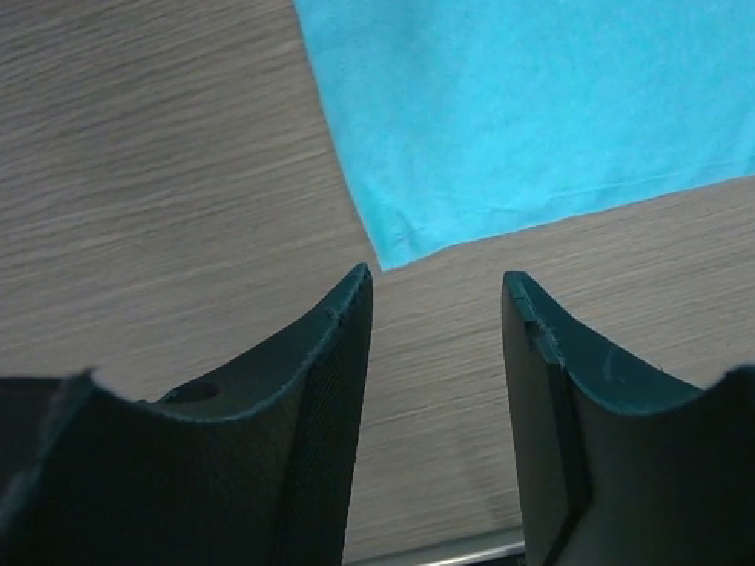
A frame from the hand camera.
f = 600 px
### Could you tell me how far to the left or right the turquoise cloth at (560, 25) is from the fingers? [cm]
right 4 cm

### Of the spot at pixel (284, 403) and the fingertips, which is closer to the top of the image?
the fingertips

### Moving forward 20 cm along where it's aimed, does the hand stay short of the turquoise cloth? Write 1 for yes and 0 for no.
0

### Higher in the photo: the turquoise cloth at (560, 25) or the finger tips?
the turquoise cloth at (560, 25)

